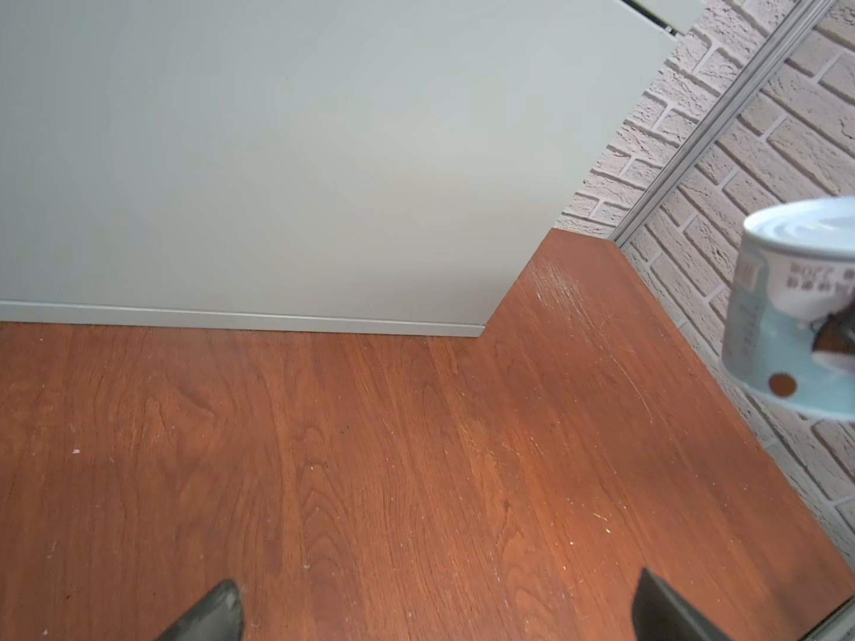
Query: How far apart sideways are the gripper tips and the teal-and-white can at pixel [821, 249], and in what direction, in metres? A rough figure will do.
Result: Right 0.13 metres.
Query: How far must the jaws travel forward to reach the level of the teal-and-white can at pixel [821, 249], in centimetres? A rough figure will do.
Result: 8 centimetres.
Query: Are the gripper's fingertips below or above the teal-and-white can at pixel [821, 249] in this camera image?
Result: Below.
